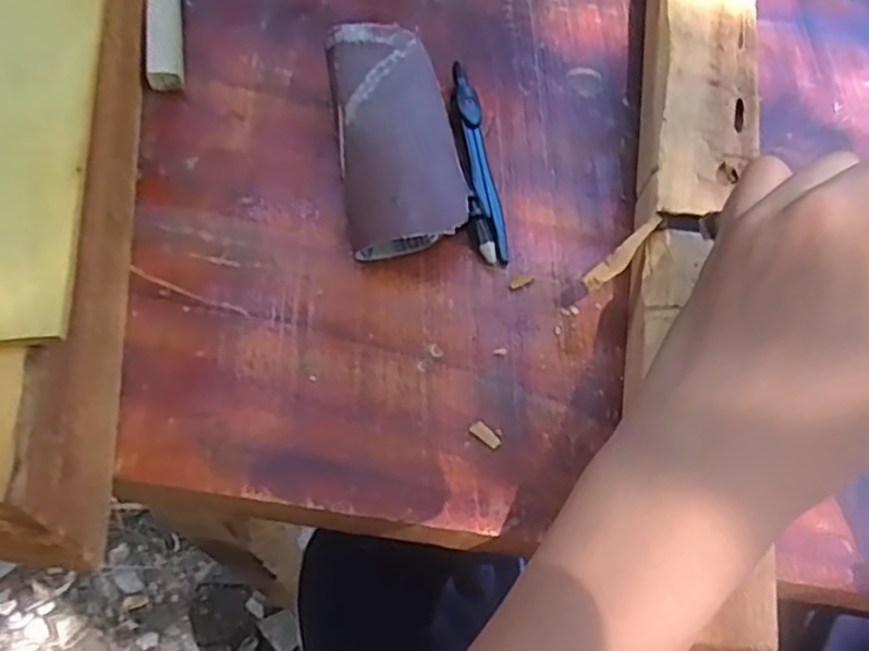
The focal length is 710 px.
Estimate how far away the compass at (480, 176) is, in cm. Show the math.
Edges: (455, 61), (497, 264)
Actual size ~ 9.4 cm
Apparent size = sqrt((497 - 455)**2 + (264 - 61)**2) = 207 px
Depth = focal length * actual size / apparent size = 710 * 9.4 / 207 = 32.2 cm
